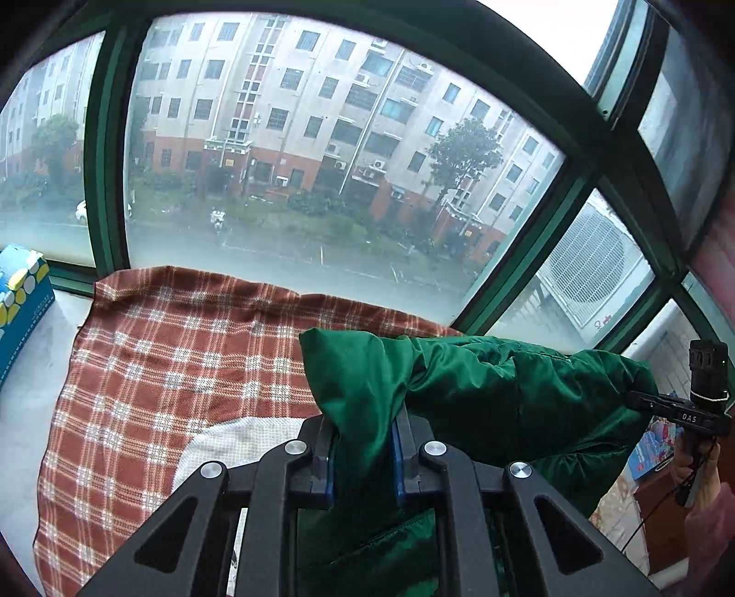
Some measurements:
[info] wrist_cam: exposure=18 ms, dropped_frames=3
Query: What's the camera's distance to the spot at pixel (243, 261), in cm?
Result: around 35.6 centimeters
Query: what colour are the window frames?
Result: dark green
Query: distance camera the spot at pixel (510, 414)
Give it in cm.
Result: around 14.3 centimeters
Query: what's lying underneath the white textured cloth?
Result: the plaid cloth
Query: What's the distance from my viewpoint to the large green padded jacket at (483, 390), in cm?
Result: around 13.1 centimeters
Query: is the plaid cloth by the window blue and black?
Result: no, it's reddish-brown and white
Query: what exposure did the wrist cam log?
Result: the wrist cam logged an exposure of 18 ms.
